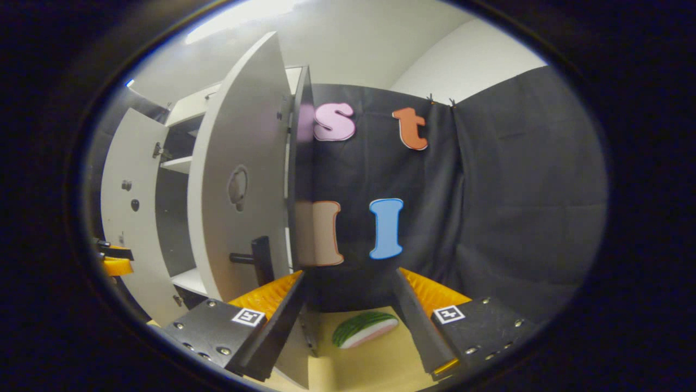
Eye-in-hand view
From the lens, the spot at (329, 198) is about 0.71 m away.
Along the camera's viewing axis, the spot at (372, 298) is 0.74 m out.
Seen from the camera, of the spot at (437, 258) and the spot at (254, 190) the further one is the spot at (437, 258).
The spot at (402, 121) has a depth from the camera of 0.78 m.
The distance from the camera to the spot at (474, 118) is 0.69 m.
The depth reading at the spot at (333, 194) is 0.71 m.
